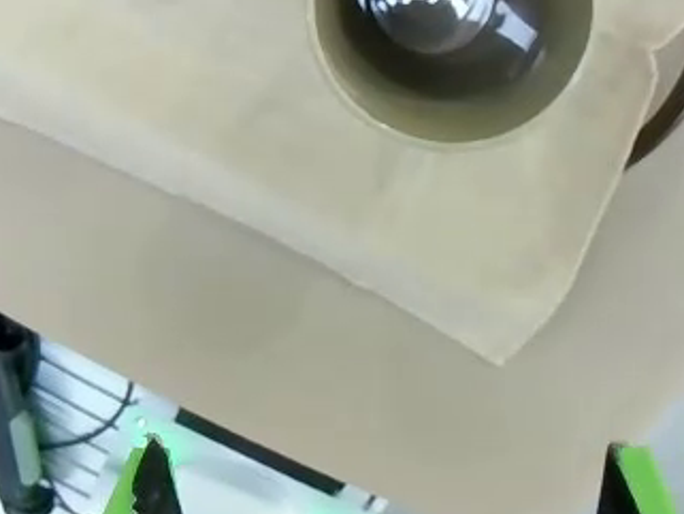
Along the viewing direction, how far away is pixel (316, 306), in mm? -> 435
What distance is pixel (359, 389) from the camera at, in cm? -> 45.2
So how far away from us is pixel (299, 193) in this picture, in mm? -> 393
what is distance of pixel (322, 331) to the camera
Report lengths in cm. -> 44.0
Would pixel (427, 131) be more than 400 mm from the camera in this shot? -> Nope.
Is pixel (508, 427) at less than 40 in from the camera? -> Yep.
